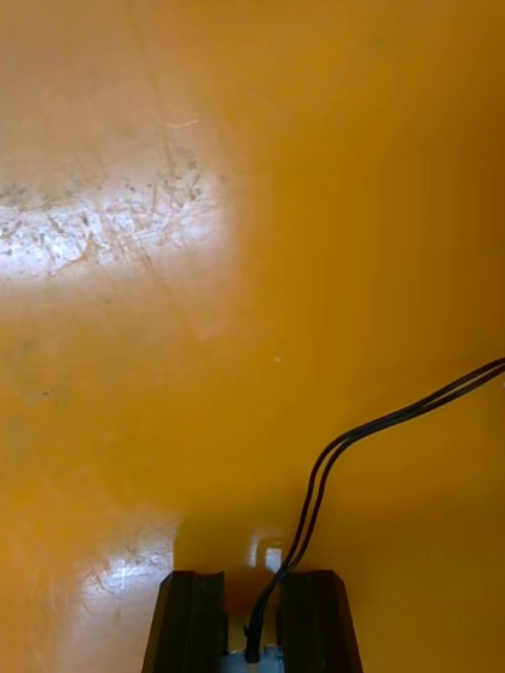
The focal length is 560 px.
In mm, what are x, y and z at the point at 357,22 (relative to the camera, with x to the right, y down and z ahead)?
(15, -45, 78)

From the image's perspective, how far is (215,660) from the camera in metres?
0.08

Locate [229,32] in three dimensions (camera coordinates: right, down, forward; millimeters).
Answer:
(-3, -44, 79)

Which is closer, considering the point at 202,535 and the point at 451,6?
the point at 451,6

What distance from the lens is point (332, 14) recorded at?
0.08m

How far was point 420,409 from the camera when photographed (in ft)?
0.31

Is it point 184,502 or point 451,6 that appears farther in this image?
point 184,502

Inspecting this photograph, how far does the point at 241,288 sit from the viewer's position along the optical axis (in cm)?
8.9

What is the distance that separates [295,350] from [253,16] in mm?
50

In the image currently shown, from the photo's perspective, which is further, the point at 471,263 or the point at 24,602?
the point at 24,602

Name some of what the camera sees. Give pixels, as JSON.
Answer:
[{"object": "black cable", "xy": [373, 426]}]

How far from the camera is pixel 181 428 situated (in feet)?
0.32

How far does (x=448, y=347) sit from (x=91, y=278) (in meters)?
0.06

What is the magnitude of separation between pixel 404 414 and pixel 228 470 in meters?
0.03

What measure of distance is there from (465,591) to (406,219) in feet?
0.23

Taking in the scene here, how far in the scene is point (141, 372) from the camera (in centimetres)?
9.3

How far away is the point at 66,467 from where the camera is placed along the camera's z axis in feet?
0.32

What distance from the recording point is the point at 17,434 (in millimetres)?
97
